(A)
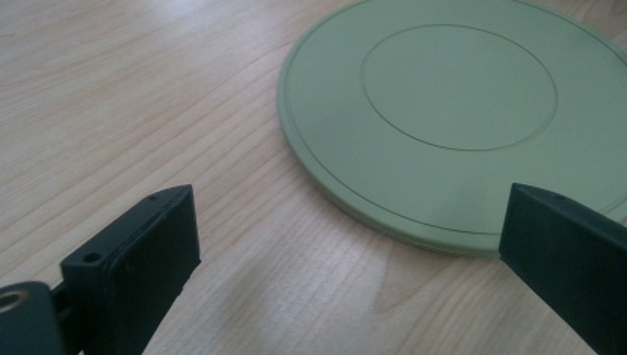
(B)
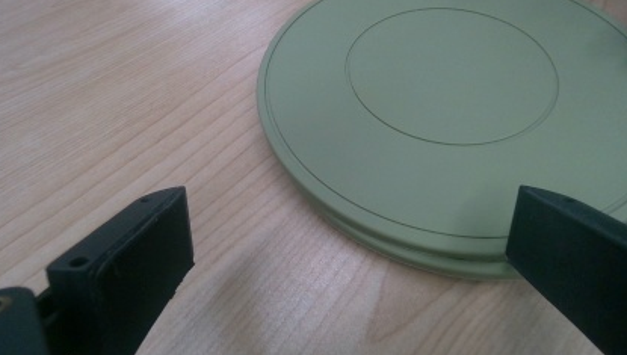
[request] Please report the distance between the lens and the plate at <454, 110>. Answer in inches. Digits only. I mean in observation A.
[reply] 5.6
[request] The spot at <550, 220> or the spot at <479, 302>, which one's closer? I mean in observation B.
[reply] spot at <550, 220>
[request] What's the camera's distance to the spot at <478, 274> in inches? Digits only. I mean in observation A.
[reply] 4.6
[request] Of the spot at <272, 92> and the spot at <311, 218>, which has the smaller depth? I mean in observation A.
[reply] spot at <311, 218>
